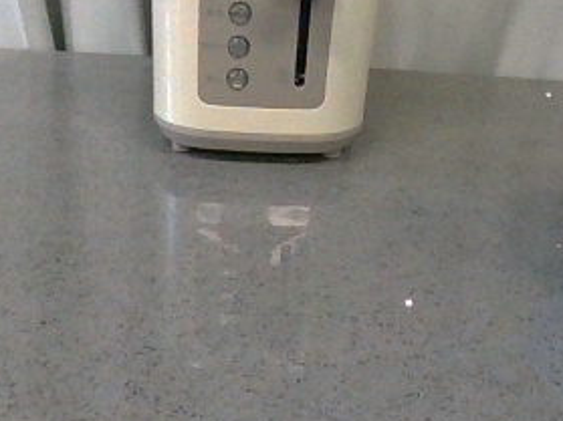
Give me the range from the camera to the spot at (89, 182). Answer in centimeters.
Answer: 54.0
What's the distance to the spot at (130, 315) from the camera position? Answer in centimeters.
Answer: 39.5
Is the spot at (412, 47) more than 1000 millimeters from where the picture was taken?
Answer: No
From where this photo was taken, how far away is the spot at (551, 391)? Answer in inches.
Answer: 14.1
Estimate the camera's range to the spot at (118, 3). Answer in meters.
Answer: 0.785
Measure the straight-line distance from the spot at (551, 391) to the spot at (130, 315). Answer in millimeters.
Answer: 202
